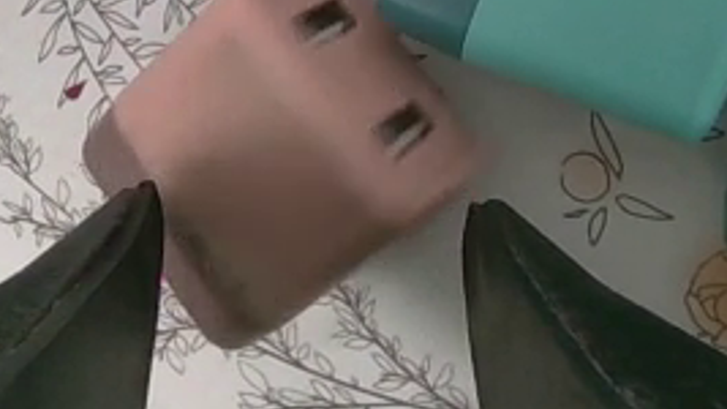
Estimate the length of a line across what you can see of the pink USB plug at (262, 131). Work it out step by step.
Actual size ~ 3.9 cm
Edges: (188, 27), (358, 263)
Apparent size = sqrt((358 - 188)**2 + (263 - 27)**2) = 291 px
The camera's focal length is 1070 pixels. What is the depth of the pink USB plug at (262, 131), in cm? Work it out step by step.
Depth = focal length * actual size / apparent size = 1070 * 3.9 / 291 = 14.3 cm
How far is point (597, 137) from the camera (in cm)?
15.9
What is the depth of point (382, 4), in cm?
14.1
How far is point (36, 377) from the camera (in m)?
0.09
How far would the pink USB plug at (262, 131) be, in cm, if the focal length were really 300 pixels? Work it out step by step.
Depth = focal length * actual size / apparent size = 300 * 3.9 / 291 = 4.0 cm
